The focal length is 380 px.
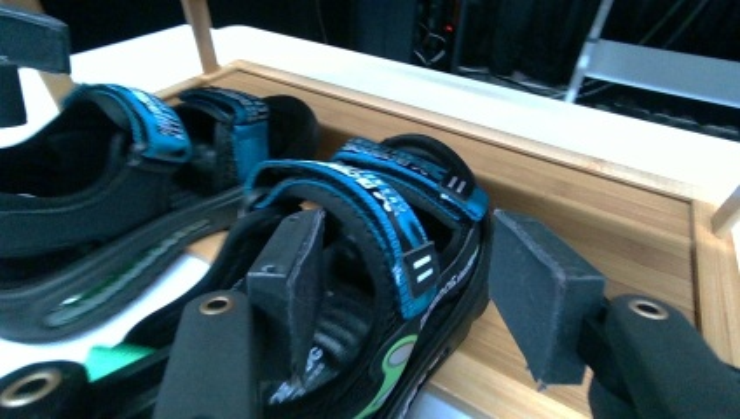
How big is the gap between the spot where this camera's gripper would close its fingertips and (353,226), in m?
0.014

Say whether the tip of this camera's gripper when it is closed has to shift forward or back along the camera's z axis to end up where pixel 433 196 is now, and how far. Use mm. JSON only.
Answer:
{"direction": "forward", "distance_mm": 39}

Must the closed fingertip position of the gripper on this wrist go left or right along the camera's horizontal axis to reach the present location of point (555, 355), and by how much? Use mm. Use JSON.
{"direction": "right", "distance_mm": 27}

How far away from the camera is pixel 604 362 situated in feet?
0.209

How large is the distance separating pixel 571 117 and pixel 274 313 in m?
0.386

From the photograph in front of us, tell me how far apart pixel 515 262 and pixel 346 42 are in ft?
4.957

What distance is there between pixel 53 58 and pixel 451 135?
258 millimetres

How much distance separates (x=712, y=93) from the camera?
4.674 feet

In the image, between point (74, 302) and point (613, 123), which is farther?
point (613, 123)

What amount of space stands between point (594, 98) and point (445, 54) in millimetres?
848

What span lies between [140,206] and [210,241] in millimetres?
47

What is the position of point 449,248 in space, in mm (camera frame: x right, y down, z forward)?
(30, 15, 145)

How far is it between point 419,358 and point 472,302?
0.113 ft

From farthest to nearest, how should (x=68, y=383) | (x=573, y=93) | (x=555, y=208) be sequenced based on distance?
(x=573, y=93)
(x=555, y=208)
(x=68, y=383)

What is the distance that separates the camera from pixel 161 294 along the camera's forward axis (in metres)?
0.198

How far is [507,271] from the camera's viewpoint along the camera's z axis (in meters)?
0.091

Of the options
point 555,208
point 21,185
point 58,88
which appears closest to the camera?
point 21,185

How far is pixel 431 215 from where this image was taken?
0.153 meters

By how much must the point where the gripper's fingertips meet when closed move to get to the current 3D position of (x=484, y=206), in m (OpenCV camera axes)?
(0.039, -0.008, 0.045)

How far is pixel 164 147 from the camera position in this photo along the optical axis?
0.524 ft

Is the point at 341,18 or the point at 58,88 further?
the point at 341,18

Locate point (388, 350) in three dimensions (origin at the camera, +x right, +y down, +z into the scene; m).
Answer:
(0.005, 0.041, 0.110)

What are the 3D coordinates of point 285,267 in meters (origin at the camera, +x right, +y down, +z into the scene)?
(-0.015, 0.011, 0.069)

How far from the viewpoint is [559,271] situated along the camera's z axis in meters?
0.070

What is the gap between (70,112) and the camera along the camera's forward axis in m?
0.176

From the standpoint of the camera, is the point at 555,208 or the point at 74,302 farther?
the point at 555,208

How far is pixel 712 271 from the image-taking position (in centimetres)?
20.7
